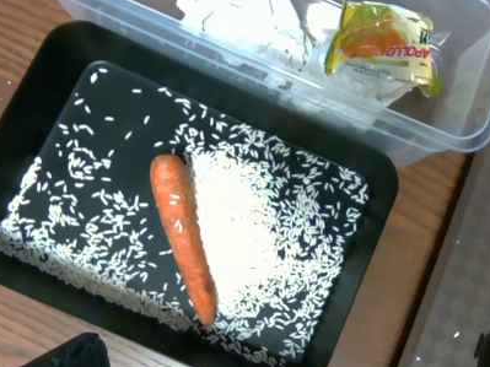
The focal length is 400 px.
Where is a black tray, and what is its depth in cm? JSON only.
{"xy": [81, 44], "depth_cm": 29.8}
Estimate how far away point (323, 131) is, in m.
0.30
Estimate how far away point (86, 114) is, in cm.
31.3
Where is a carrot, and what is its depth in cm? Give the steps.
Pixel: (171, 179)
Endpoints: (164, 155), (207, 325)
Span in pixels = √((207 − 164)² + (325 − 155)²) = 175 px
True span ≈ 12.8 cm
Depth = focal length × true span ÷ span in pixels = 400 × 12.8 ÷ 175 = 29.3 cm
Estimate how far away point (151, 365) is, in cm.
29.8
